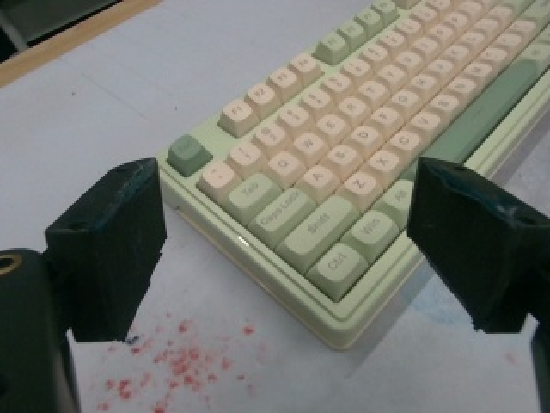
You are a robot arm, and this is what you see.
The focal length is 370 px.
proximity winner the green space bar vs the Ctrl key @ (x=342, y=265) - the Ctrl key
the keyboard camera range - 21.9 centimeters
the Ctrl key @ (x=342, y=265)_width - 2.2 centimeters
